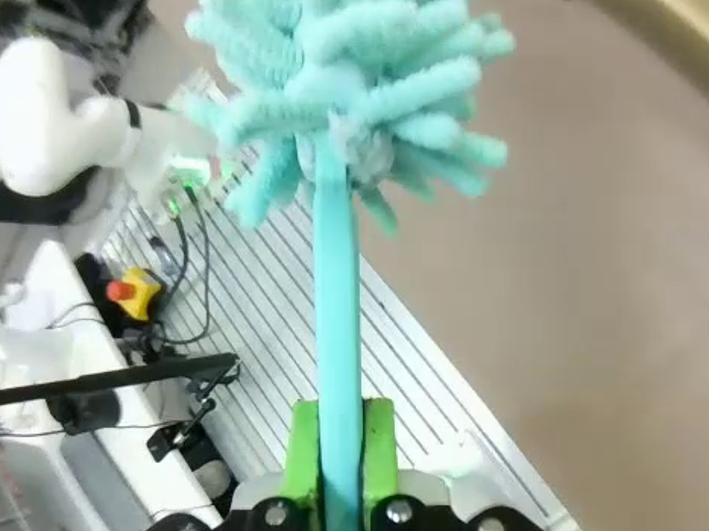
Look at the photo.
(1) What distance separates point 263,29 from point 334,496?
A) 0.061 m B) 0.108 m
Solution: B)
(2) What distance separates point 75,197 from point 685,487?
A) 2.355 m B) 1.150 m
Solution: A)
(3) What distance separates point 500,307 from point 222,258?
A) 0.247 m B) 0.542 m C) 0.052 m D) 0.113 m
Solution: B)
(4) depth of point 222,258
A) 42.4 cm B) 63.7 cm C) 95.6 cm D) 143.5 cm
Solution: C)
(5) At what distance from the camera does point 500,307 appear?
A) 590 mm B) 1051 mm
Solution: A)
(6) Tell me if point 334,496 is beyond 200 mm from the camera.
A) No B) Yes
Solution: A)
